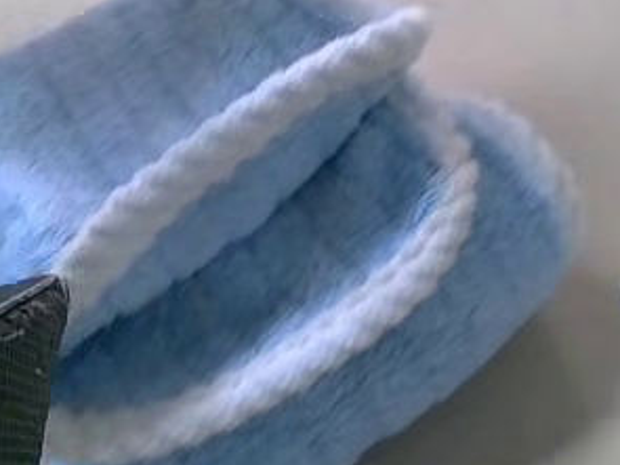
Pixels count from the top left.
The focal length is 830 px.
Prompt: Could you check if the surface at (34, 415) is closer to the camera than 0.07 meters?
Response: No.

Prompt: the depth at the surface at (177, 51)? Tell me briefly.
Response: Depth: 0.193 meters.

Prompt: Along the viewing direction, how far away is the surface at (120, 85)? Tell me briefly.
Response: I'd estimate 0.189 meters.

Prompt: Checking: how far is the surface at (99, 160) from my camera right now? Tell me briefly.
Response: It's 0.173 meters away.

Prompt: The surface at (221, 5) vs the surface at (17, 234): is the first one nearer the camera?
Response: No.

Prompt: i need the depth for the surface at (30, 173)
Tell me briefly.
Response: 0.173 meters.

